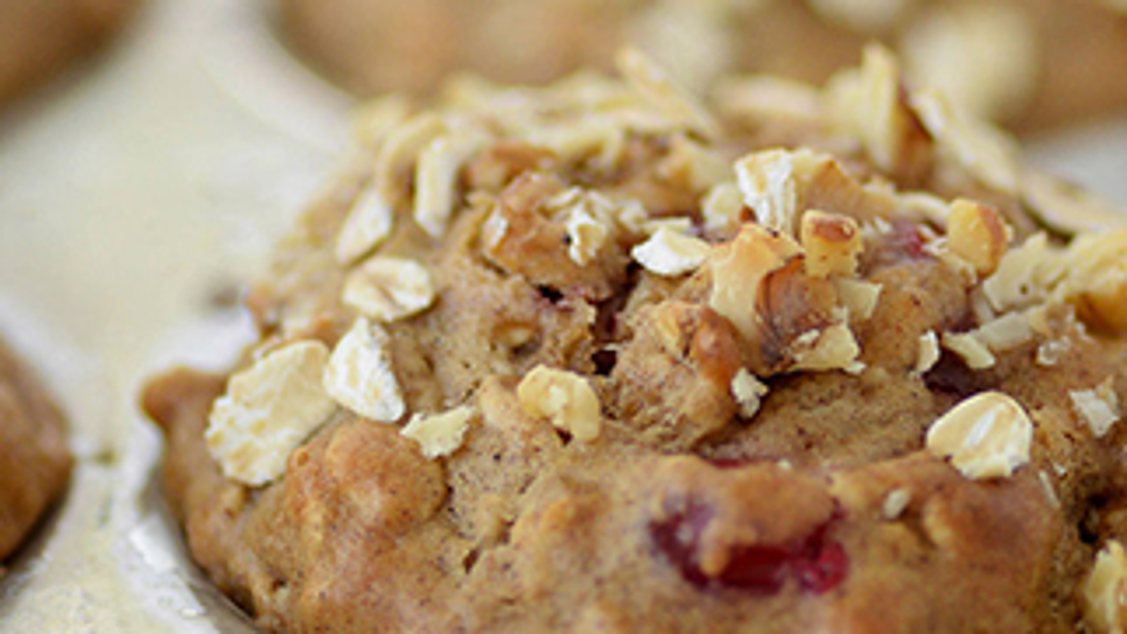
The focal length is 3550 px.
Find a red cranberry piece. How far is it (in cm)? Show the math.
Position in the image: (754, 558)
Opposite edges: (656, 541), (848, 572)
Size in pixels = √((848 − 656)² + (572 − 541)²) = 194 px
Real size ≈ 1.1 cm
Distance from the camera = focal length × real size / size in pixels = 3550 × 1.1 / 194 = 20.1 cm
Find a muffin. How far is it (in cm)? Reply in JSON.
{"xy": [754, 418], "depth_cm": 21.4}
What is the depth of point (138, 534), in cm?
23.3
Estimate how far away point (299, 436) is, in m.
0.224
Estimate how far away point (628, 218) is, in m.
0.223
